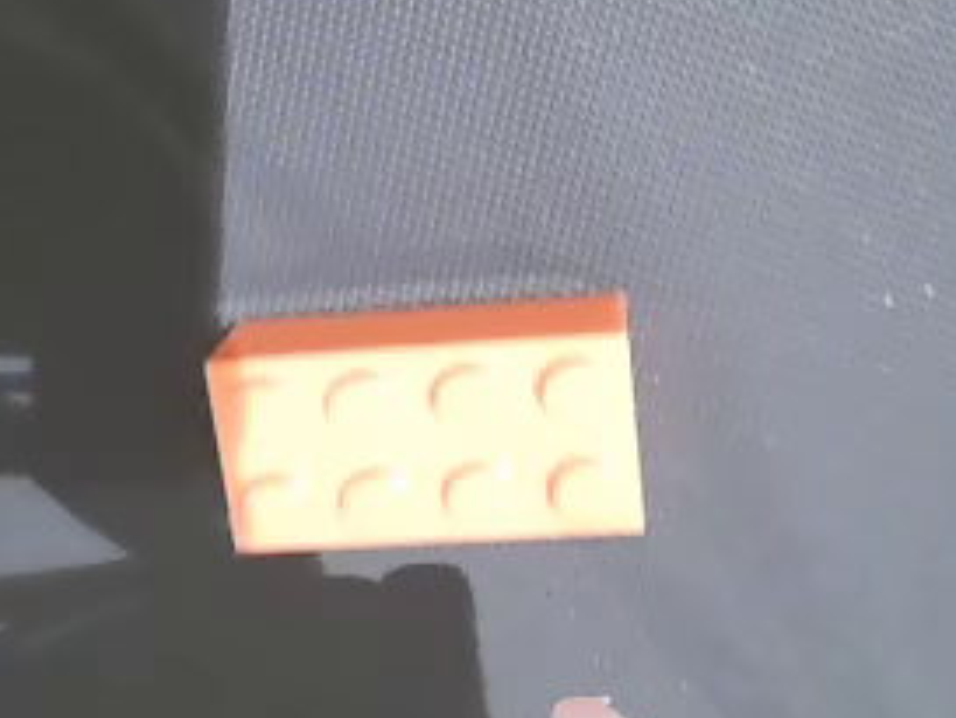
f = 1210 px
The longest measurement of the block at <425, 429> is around 2.9 centimeters.
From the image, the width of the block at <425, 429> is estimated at 1.7 centimeters.
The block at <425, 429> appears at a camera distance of 8.5 centimeters.
